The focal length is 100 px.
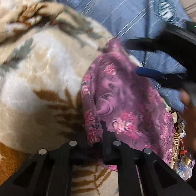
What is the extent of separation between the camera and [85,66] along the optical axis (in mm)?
166

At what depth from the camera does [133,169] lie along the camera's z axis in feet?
0.157

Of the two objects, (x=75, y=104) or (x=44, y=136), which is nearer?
(x=44, y=136)

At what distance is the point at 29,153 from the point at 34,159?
41 mm

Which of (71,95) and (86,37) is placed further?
(86,37)

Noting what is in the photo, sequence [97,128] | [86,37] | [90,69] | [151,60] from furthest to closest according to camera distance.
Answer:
[151,60], [86,37], [90,69], [97,128]

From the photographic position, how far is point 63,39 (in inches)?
4.73

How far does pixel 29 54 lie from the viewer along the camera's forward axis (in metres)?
0.093

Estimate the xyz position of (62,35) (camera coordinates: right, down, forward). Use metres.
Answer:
(-0.052, -0.092, 0.120)

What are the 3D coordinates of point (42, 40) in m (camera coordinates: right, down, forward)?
(-0.071, -0.075, 0.099)

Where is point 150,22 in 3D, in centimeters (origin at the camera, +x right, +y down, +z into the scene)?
(19.6, -27.8, 24.9)

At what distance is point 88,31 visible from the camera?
212mm

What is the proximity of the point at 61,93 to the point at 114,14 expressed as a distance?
1.039ft

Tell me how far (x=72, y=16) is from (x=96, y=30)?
0.304ft

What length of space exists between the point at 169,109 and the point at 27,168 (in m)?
0.630

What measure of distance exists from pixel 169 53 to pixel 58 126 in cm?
14.8

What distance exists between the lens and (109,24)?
0.875ft

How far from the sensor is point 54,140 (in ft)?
0.328

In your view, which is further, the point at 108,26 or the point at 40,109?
the point at 108,26

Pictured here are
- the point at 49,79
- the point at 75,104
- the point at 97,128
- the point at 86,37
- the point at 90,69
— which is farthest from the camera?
the point at 86,37

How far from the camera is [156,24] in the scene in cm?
25.0

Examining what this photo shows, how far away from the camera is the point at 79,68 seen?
15.5 centimetres

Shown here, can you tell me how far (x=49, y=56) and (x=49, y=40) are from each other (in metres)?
0.024
